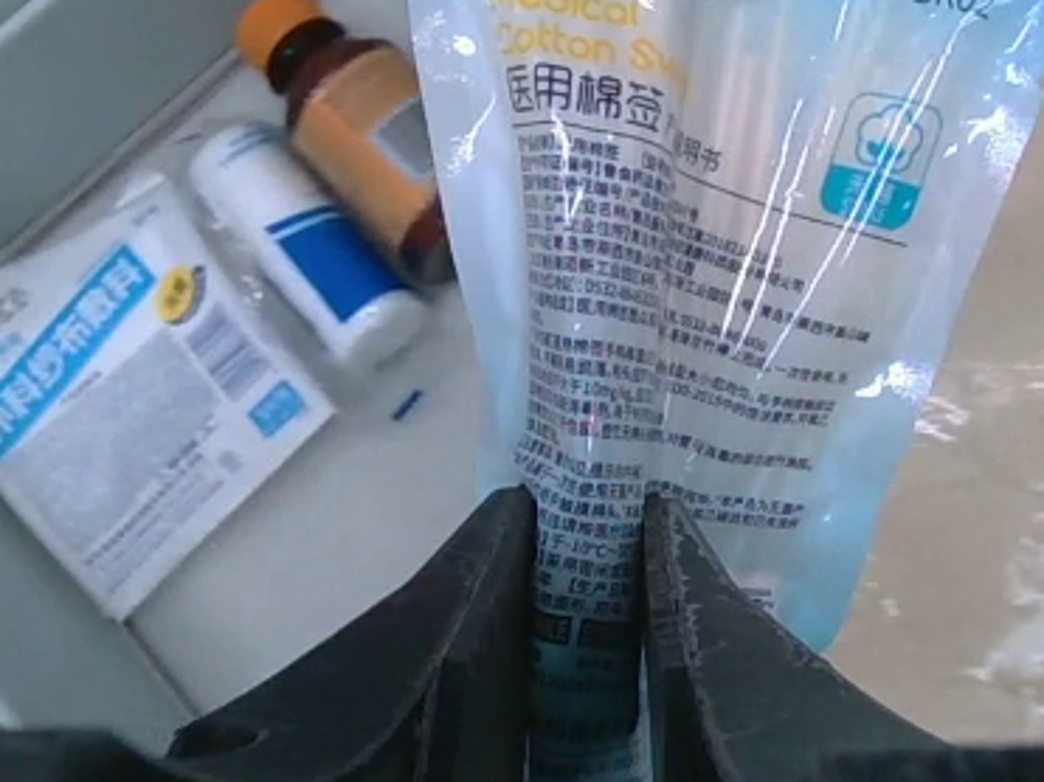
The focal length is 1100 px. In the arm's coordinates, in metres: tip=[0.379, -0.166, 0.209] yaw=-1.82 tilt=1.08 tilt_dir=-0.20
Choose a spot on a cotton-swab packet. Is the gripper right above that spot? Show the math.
Cotton-swab packet: at (716, 158)
Going straight down, the gripper lands at: (587, 513)
Offset right in the image: about 0.019 m
Offset up in the image: about 0.044 m
Image right, in the arm's axes = (cos(yaw), sin(yaw)) = (cos(-1.82), sin(-1.82)) = (-0.247, -0.969)
Image up, in the arm's axes = (-sin(yaw), cos(yaw)) = (0.969, -0.247)
Move = offset right * image right + offset up * image up = 0.019 * (-0.247, -0.969) + 0.044 * (0.969, -0.247) = (0.038, -0.029) m
New position = tip + move = (0.379, -0.166) + (0.038, -0.029) = (0.417, -0.195) m
Distance to move = sqrt(0.038^2 + (-0.029)^2) = 0.048 m
Lined up (within 0.02 m)? 0.048 >= 0.02, so no
